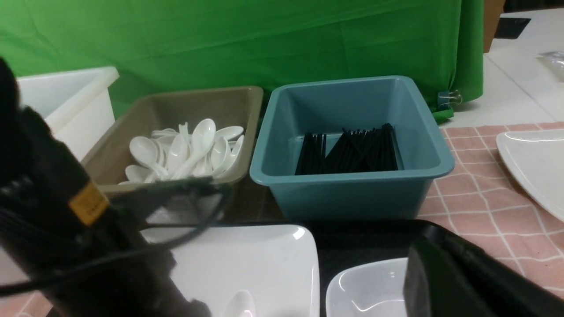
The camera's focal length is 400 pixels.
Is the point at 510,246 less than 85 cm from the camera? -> Yep
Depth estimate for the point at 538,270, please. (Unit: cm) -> The depth is 41.5 cm.
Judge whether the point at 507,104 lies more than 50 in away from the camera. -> Nope
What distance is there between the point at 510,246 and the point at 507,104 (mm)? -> Best guess: 400 mm.
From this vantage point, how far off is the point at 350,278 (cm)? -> Around 39.5 cm.
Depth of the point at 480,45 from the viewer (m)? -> The point at 480,45 sits about 0.679 m away.
